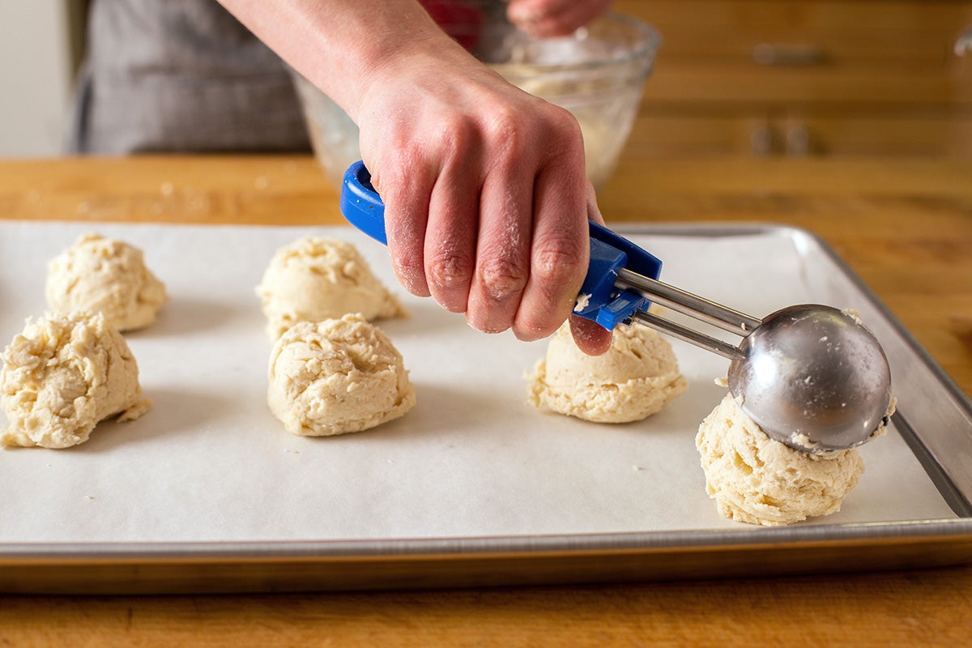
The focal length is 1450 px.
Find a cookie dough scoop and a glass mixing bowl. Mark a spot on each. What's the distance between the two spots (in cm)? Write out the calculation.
Cookie dough scoop: at (773, 352), depth ≈ 52.6 cm
Glass mixing bowl: at (536, 71), depth ≈ 76.9 cm
Gap in the image plane ≈ 16.4 cm
Depth gap = 76.9 - 52.6 = 24.3 cm
Straight-line distance = √(gap in the image plane² + depth gap²) = √(16.4² + 24.3²) = 29.3 cm
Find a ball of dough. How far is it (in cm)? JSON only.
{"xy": [769, 471], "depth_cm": 54.3}
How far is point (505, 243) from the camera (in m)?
0.507
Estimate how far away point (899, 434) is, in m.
0.621
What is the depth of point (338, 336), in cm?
63.3
